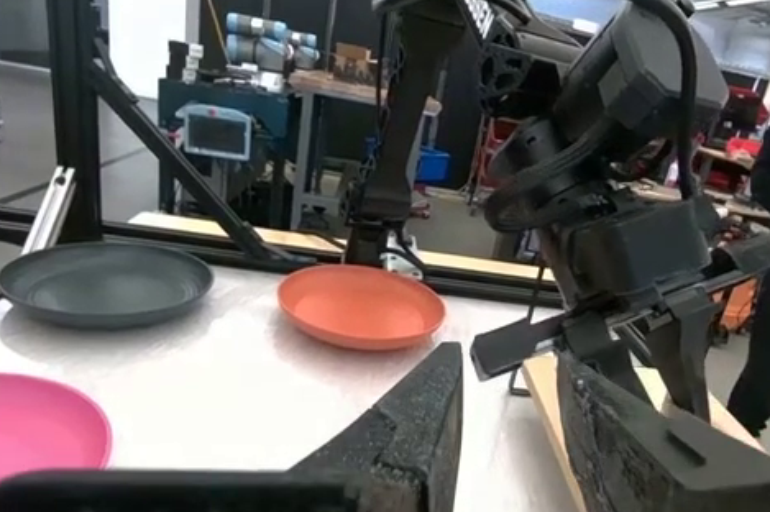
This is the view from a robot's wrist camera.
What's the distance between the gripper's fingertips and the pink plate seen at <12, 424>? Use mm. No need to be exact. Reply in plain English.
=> I'd put it at 414 mm.
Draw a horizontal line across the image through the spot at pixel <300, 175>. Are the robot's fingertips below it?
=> Yes.
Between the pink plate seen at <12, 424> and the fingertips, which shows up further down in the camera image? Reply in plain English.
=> In the camera image, the pink plate seen at <12, 424> appears further down.
